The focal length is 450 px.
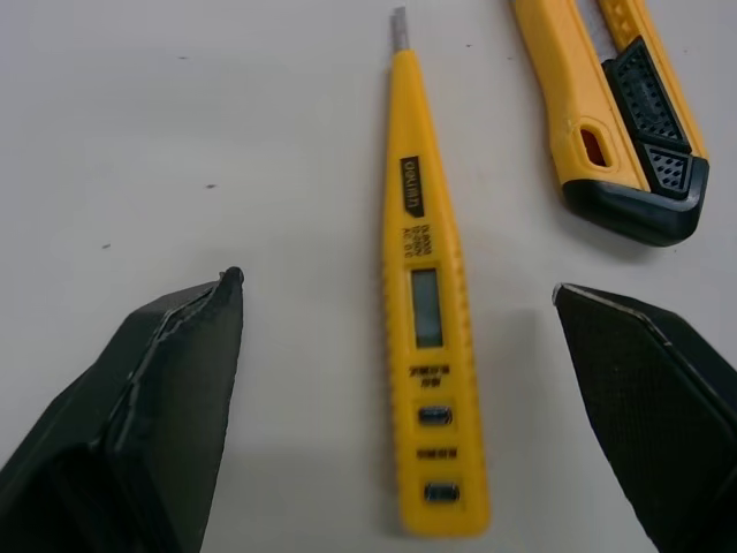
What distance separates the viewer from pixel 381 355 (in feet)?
0.351

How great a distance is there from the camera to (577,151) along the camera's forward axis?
0.112 meters

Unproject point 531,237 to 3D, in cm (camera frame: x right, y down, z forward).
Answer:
(4.2, -1.0, 11.7)

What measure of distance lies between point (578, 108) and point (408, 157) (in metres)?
0.048

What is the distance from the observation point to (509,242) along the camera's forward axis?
0.116 m

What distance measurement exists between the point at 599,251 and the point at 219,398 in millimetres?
99

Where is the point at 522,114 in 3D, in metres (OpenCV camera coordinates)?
(0.043, -0.045, 0.125)

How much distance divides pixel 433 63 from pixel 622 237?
70 millimetres

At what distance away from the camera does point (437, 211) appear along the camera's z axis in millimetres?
102

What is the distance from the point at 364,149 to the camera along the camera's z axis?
0.390ft

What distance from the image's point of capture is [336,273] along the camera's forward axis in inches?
4.36

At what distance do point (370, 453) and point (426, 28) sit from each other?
0.116 meters

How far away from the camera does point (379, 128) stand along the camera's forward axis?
0.120m

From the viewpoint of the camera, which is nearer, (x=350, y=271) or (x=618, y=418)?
(x=618, y=418)

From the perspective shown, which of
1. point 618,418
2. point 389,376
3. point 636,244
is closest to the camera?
point 618,418

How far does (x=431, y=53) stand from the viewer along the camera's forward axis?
0.416 ft

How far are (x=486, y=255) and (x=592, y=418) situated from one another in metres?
0.046

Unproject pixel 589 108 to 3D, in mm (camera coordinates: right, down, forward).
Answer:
(57, -43, 116)

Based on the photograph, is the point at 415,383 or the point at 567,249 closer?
the point at 415,383

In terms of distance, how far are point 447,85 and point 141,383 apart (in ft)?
0.353

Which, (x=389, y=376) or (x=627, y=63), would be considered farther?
(x=627, y=63)

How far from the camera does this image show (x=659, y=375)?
0.216 feet

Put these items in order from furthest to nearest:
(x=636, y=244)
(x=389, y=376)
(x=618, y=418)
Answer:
(x=636, y=244)
(x=389, y=376)
(x=618, y=418)
